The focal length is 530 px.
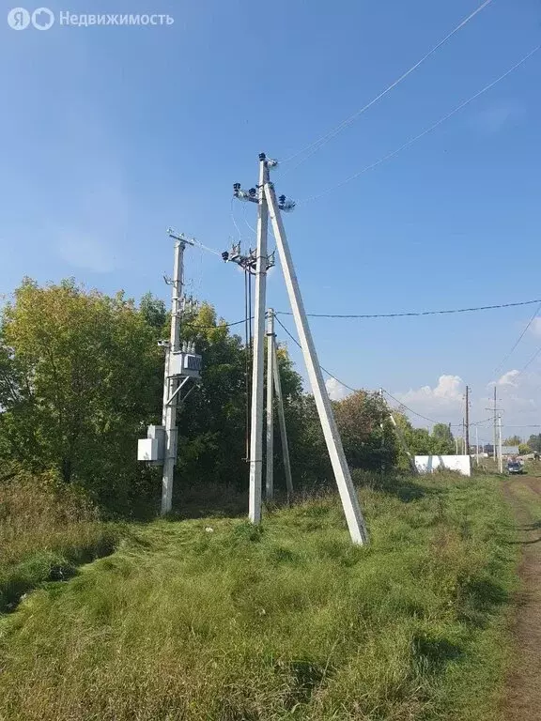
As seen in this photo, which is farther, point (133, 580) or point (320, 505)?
point (320, 505)

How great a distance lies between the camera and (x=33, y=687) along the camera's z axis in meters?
4.02

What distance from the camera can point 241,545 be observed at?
10844 millimetres

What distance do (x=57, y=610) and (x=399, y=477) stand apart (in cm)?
2573

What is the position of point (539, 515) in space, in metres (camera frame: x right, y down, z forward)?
(8.58, 4.95, 17.02)

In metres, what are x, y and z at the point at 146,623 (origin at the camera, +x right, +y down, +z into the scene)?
(-1.26, 2.68, 5.43)

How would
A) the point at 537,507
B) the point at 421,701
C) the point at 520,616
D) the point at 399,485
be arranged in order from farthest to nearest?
the point at 399,485, the point at 537,507, the point at 520,616, the point at 421,701

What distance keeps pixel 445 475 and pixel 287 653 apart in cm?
3645

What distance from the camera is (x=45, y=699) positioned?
151 inches

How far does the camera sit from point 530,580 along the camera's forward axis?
355 inches

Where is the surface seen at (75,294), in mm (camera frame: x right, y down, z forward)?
(-6382, -2168, 17484)

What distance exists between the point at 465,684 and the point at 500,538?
843 centimetres

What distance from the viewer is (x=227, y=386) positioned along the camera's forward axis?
2305 centimetres

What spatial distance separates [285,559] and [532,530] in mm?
8286

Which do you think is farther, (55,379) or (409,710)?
(55,379)

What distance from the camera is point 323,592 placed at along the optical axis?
6758mm

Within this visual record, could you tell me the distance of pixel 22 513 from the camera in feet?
39.8

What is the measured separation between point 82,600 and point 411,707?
14.1 ft

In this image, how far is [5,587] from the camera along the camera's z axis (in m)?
7.79

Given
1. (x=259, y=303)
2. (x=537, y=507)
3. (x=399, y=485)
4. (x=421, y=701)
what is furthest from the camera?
(x=399, y=485)

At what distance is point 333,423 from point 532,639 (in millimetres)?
5972

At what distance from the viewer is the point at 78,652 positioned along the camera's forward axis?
15.3 feet

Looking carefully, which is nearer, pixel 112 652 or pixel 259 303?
pixel 112 652
